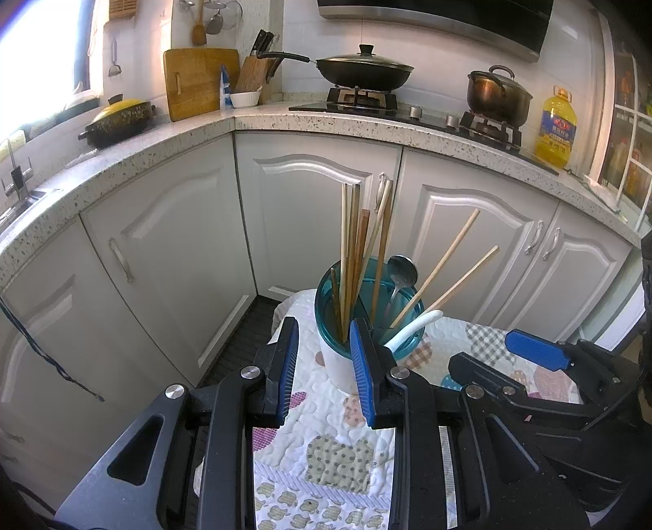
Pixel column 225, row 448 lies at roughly 48 mm from the camera.
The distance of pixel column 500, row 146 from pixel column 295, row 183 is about 589 mm.
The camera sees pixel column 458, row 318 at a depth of 765 mm.
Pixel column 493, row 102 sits 492 mm from the camera.
